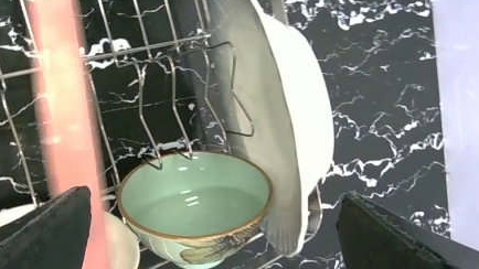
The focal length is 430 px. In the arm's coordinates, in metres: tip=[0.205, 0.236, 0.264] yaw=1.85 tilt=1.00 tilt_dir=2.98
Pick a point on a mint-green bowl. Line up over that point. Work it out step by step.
Mint-green bowl: pixel (194, 208)
Where the gripper would land: (48, 164)
Offset right in the image ≈ 0.098 m
Offset up in the image ≈ -0.036 m
Image right, in the arm's axes = (cos(yaw), sin(yaw)) = (cos(1.85), sin(1.85)) = (-0.276, 0.961)
Image up, in the arm's axes = (-sin(yaw), cos(yaw)) = (-0.961, -0.276)
Move = offset right × image right + offset up × image up = 0.098 × (-0.276, 0.961) + (-0.036) × (-0.961, -0.276) = (0.008, 0.104) m
Goal = tip + move = (0.205, 0.236) + (0.008, 0.104) = (0.213, 0.340) m
Length of the move = √(0.008² + 0.104²) = 0.104 m
Lined up already (within 0.02 m)? 0.104 ≥ 0.02, so no
